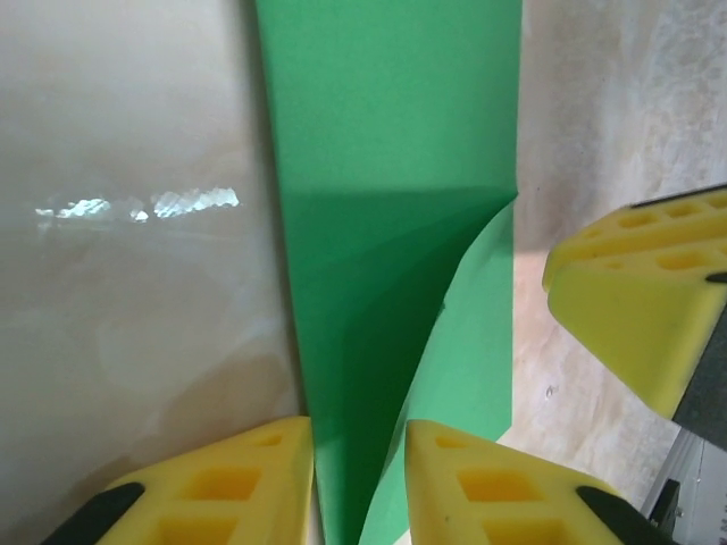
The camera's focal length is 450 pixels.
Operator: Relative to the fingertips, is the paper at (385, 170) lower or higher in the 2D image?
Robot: The paper at (385, 170) is higher in the 2D image.
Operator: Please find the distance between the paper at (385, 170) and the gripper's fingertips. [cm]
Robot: I'd put it at 5.8 cm.
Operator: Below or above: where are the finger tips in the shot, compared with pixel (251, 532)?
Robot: In the shot, the finger tips are above pixel (251, 532).
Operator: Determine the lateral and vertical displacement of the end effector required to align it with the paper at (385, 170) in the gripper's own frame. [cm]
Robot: The gripper should go 0.6 cm to the right and 4.9 cm up.
